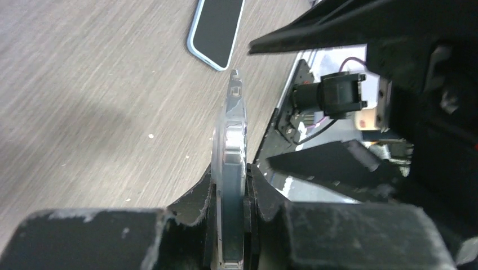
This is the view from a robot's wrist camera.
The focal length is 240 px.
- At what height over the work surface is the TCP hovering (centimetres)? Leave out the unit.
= 18.7
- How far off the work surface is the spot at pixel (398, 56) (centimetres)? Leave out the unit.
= 26.4
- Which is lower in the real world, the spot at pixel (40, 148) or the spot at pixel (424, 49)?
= spot at pixel (40, 148)
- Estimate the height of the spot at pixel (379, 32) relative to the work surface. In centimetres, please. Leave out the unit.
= 26.5
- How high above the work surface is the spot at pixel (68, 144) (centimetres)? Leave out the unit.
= 0.0
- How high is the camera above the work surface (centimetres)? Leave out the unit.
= 29.2
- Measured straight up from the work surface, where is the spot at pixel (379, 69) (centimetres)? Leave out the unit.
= 25.2
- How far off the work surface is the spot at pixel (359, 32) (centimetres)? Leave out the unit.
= 25.7
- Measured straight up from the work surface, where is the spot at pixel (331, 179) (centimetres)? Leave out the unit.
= 22.5
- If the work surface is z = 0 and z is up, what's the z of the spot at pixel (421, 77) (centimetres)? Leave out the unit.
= 27.5
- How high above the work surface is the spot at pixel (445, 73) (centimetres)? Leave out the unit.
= 28.4
